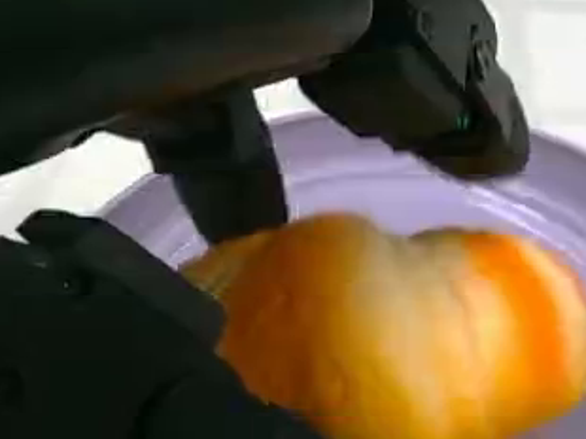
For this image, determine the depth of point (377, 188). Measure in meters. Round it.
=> The depth is 0.27 meters.
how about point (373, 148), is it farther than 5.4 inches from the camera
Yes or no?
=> yes
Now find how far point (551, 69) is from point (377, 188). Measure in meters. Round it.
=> Best guess: 0.11 meters.
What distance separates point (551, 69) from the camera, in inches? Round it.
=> That's 12 inches.
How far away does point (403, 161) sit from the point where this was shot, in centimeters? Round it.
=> That's 27 centimeters.
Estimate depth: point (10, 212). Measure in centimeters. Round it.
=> Roughly 27 centimeters from the viewpoint.
